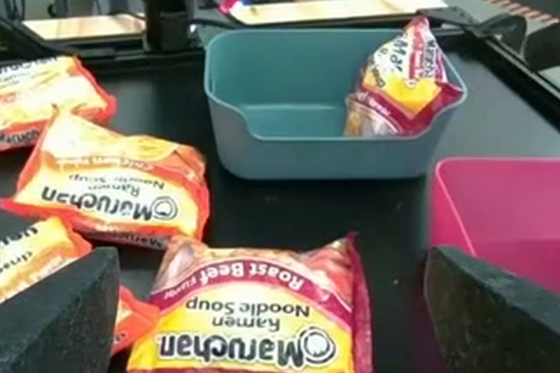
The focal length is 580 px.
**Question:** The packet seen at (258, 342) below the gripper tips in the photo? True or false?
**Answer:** true

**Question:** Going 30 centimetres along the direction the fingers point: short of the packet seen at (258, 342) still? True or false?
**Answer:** false

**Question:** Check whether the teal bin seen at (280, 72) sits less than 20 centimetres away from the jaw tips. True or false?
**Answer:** false

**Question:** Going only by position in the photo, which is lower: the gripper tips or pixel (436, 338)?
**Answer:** pixel (436, 338)

